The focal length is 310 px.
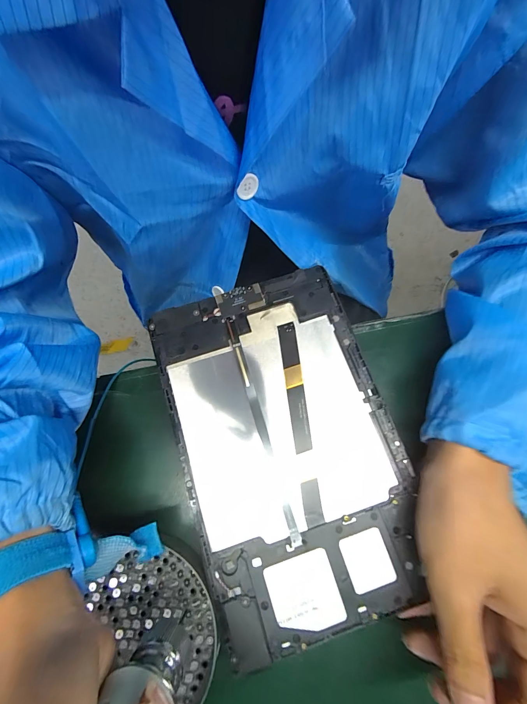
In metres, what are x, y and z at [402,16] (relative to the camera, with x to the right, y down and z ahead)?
(0.074, -0.178, 0.164)

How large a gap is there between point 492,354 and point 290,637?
8.53 inches

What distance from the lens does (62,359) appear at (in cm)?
20.8

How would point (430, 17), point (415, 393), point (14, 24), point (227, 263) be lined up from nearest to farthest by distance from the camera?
point (14, 24), point (430, 17), point (415, 393), point (227, 263)

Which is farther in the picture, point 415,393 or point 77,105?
point 415,393

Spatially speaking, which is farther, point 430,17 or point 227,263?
point 227,263

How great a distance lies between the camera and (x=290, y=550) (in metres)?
0.200

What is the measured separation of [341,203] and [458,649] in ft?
1.034

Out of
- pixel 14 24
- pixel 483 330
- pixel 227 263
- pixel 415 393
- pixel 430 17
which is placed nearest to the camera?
pixel 14 24

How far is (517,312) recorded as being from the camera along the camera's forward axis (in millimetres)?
214

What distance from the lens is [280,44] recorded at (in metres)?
0.159

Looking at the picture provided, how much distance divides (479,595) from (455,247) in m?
1.236

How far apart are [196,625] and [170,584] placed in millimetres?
30

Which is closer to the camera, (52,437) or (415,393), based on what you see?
(52,437)

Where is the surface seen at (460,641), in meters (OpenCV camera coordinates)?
(0.101, 0.148, 0.157)

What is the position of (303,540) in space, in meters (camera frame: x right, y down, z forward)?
(0.026, 0.123, 0.201)

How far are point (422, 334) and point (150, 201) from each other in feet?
0.825

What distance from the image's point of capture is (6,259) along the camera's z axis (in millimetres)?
213

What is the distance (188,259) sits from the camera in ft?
1.017

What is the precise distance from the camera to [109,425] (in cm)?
24.9

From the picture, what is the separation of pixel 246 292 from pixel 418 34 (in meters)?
0.178

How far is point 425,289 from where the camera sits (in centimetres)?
109.9

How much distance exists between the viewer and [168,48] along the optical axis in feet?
0.526
